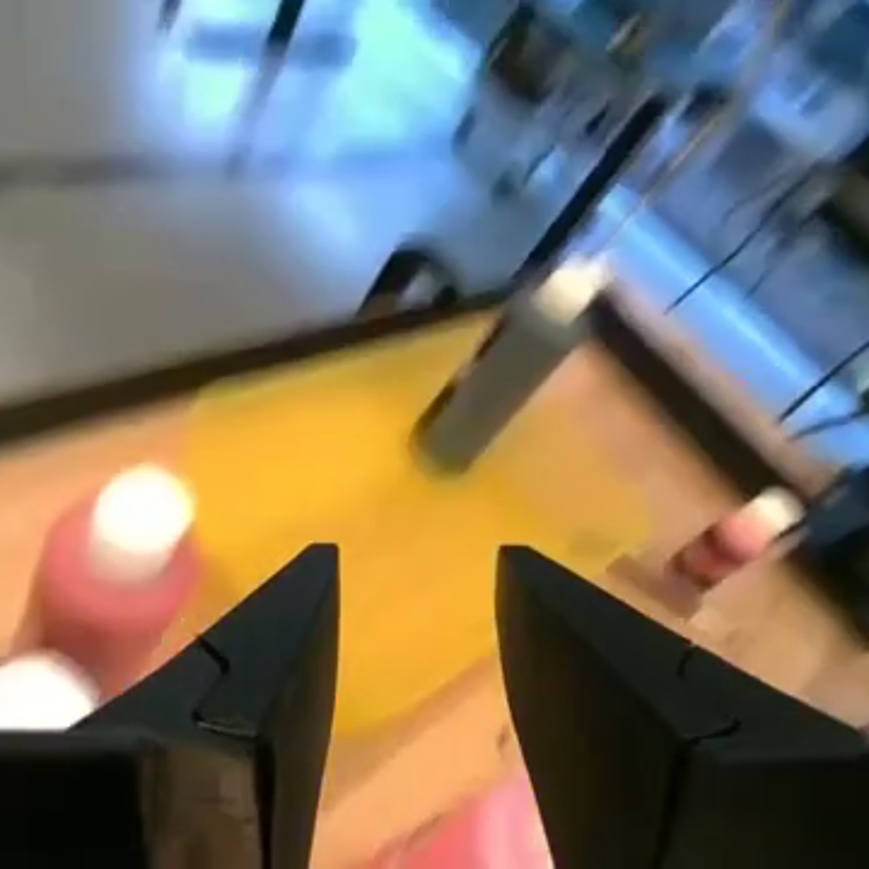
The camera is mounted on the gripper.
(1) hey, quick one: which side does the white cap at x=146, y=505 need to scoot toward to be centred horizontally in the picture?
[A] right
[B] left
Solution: A
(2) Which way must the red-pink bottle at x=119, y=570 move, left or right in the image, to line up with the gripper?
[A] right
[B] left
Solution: A
